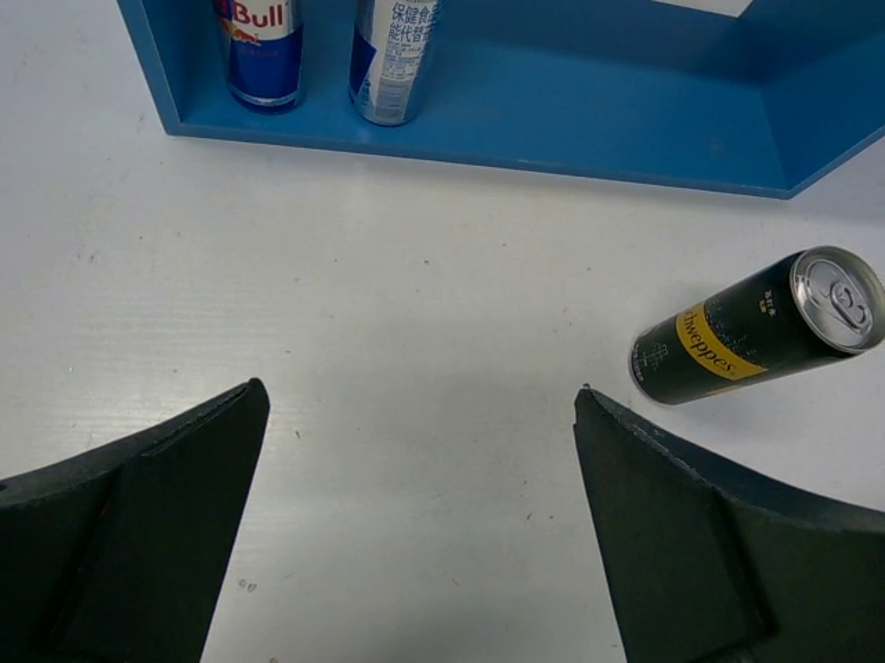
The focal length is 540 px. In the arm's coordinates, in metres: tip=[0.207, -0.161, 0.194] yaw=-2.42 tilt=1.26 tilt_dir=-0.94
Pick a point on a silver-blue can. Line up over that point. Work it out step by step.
Silver-blue can: pixel (394, 31)
Going straight down, the gripper lands at: (346, 473)
Offset right in the picture ≈ 0.000 m
Offset up in the picture ≈ 0.236 m
Picture right, in the arm's axes = (cos(yaw), sin(yaw)) = (cos(-2.42), sin(-2.42)) = (-0.751, -0.661)
Picture up, in the arm's axes = (-sin(yaw), cos(yaw)) = (0.661, -0.751)
Move = offset right · picture right + offset up · picture up = 0.000 · (-0.751, -0.661) + 0.236 · (0.661, -0.751) = (0.156, -0.177) m
Target = tip + move = (0.207, -0.161) + (0.156, -0.177) = (0.363, -0.338) m
Distance to move = √(0.156² + (-0.177)²) = 0.236 m
Lined up before moving (within 0.02 m)? 0.236 ≥ 0.02, so no
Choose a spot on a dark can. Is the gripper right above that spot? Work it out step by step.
Dark can: pixel (809, 311)
Going straight down, the gripper lands at: (346, 473)
Offset right in the picture ≈ 0.191 m
Offset up in the picture ≈ 0.063 m
Picture right, in the arm's axes = (cos(yaw), sin(yaw)) = (cos(-2.42), sin(-2.42)) = (-0.751, -0.661)
Picture up, in the arm's axes = (-sin(yaw), cos(yaw)) = (0.661, -0.751)
Move = offset right · picture right + offset up · picture up = 0.191 · (-0.751, -0.661) + 0.063 · (0.661, -0.751) = (-0.102, -0.174) m
Target = tip + move = (0.207, -0.161) + (-0.102, -0.174) = (0.105, -0.335) m
Distance to move = √((-0.102)² + (-0.174)²) = 0.202 m
Lined up (within 0.02 m)? 0.202 ≥ 0.02, so no
